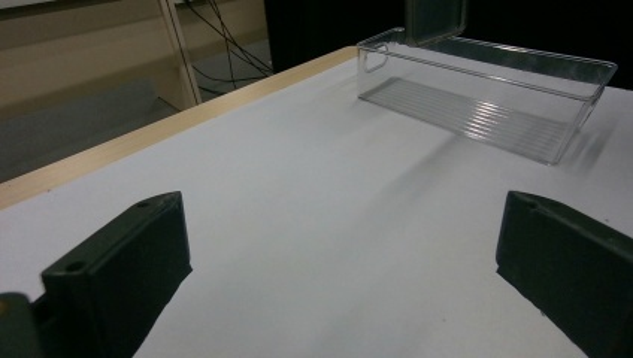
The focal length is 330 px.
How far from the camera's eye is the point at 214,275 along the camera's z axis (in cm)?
24.3

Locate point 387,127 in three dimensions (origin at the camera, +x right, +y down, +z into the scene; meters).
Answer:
(0.087, -0.064, 0.400)

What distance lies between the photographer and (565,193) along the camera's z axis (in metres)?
0.30

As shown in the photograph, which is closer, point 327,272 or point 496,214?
point 327,272

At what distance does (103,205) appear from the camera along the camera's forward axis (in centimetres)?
30.9

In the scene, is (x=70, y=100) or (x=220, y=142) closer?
(x=220, y=142)

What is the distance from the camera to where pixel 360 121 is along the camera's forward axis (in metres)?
0.41

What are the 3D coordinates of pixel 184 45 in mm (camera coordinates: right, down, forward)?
(-630, -639, 1537)

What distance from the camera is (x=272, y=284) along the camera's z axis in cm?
23.6

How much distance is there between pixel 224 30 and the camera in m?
1.59

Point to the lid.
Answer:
(435, 18)

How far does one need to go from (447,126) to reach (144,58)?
59.39 inches

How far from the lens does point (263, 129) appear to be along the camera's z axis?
40.8cm

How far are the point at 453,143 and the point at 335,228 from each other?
0.612ft

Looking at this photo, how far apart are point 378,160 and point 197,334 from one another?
0.23m

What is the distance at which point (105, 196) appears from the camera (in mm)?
319

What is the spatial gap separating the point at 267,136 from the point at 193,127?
104mm

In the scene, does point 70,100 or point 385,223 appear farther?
point 70,100

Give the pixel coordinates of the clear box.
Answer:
(484, 93)
